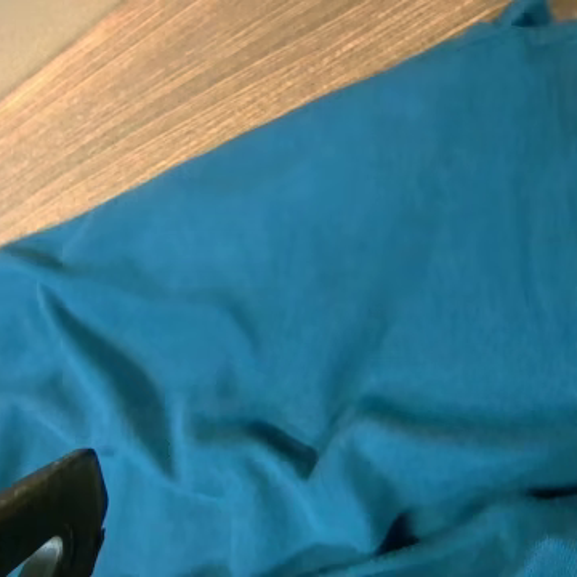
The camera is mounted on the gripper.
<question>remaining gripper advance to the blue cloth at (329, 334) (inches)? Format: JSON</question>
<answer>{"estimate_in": 6.6}</answer>
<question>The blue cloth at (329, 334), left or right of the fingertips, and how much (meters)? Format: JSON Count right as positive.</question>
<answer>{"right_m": -0.020}</answer>
